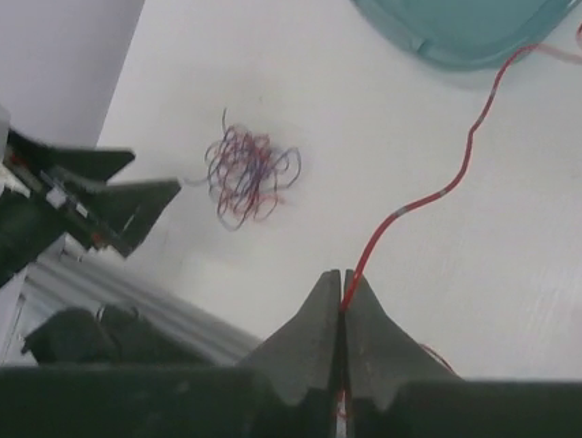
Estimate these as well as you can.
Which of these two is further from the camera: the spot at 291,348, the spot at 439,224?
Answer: The spot at 439,224.
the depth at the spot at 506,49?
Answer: About 17.0 inches.
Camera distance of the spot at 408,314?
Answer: About 20.6 inches.
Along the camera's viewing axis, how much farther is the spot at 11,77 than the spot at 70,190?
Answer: About 14.0 inches.
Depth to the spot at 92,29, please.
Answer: About 34.3 inches.
